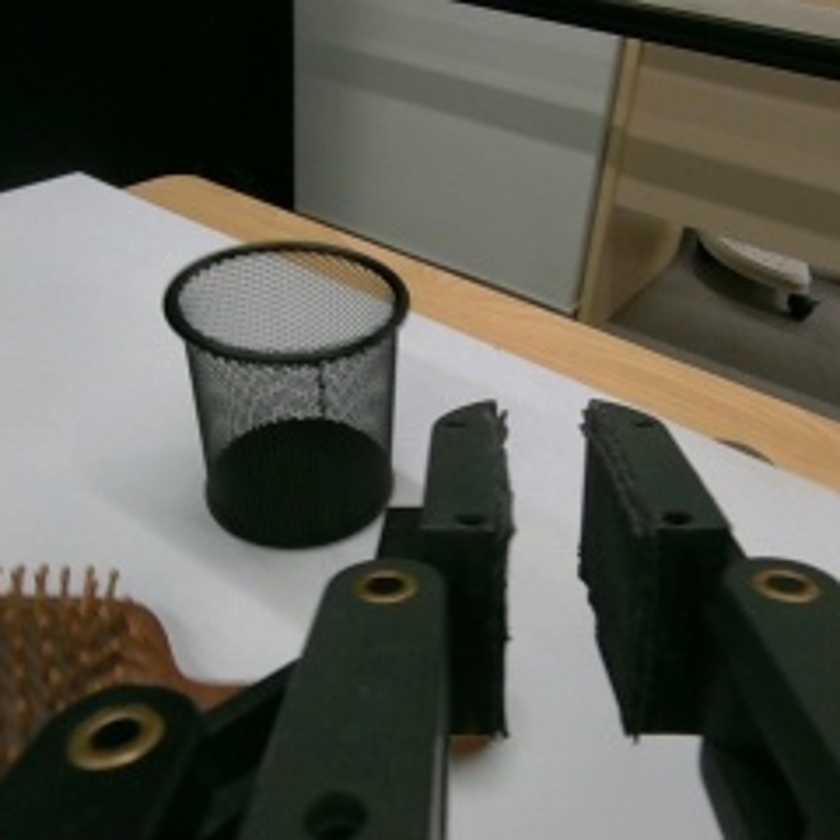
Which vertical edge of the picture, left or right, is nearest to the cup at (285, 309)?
left

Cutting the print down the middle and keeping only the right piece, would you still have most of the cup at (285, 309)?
no

